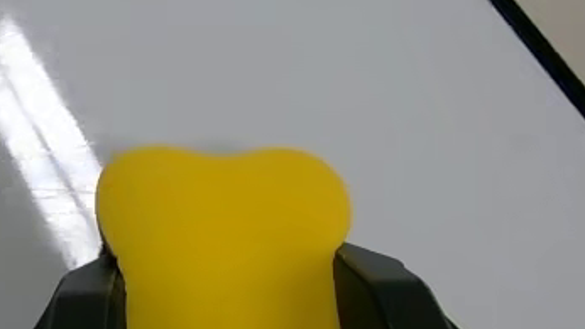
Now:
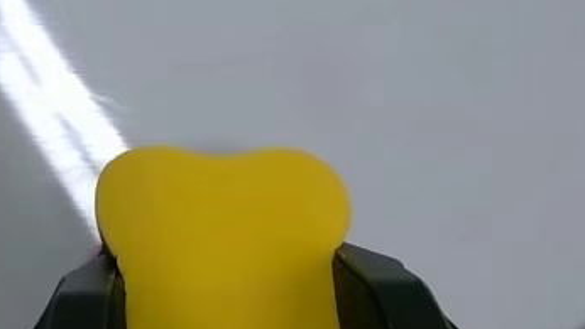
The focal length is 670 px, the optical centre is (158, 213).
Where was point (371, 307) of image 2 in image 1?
on the gripper
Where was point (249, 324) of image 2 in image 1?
moved
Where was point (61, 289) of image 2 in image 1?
on the gripper
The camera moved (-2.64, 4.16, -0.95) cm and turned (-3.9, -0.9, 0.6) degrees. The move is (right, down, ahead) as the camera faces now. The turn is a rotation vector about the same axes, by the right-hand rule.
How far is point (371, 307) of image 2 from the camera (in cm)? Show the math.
Same point in image 1: it moves with the camera, so can't triangulate
Depth by eye ≈ 7.7 cm
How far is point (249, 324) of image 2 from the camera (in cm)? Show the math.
Same point in image 1: it moved, so can't triangulate
Depth by eye ≈ 8.9 cm
